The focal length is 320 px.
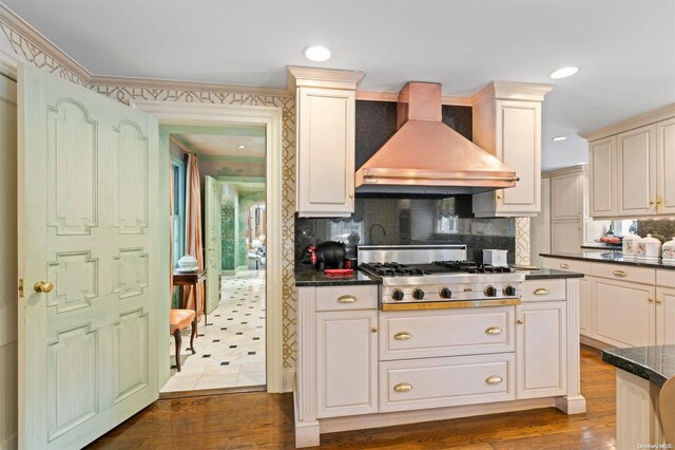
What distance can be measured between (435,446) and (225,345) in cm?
251

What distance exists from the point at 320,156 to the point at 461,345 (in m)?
1.59

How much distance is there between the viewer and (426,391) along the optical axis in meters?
2.06

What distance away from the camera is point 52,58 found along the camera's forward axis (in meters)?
2.07

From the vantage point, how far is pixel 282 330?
260 centimetres

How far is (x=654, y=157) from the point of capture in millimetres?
3166

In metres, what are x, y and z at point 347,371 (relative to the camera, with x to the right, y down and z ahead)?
(0.06, 0.90, 1.98)

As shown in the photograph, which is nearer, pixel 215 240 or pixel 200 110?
pixel 200 110

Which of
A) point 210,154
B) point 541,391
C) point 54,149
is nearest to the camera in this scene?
point 54,149

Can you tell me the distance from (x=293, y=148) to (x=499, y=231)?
77.1 inches

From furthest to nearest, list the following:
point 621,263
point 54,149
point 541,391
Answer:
point 621,263 → point 541,391 → point 54,149

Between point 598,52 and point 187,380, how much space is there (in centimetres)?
390

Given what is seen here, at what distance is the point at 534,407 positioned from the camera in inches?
90.0

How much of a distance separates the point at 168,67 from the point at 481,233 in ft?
9.18

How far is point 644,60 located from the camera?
85.0 inches

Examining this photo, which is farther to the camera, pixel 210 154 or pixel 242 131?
pixel 210 154

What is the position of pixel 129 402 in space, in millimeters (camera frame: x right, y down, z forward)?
(-1413, 1206, 2180)

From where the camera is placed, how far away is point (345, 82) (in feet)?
7.60

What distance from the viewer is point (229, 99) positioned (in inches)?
101

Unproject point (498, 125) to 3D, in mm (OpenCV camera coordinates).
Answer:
(1252, -776, 2502)

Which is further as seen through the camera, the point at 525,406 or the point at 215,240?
the point at 215,240

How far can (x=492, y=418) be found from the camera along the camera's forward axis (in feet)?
7.16

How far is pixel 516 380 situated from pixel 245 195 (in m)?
8.52
